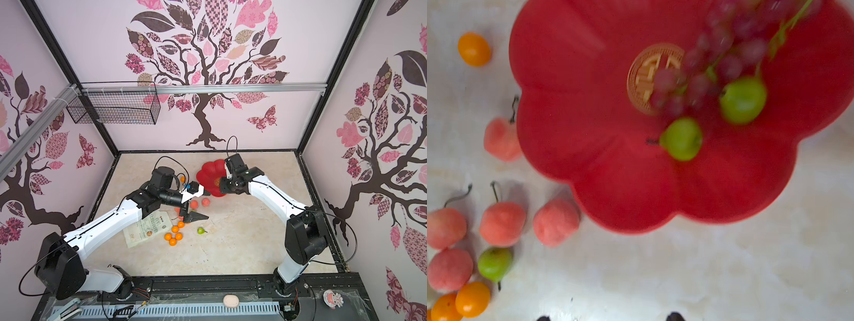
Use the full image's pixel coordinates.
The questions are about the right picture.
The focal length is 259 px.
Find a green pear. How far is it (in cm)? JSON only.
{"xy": [494, 262], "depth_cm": 25.7}
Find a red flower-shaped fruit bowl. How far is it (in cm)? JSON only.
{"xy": [588, 41], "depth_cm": 25.1}
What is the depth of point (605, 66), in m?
0.25
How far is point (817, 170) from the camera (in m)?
0.20
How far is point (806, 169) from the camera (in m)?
0.20
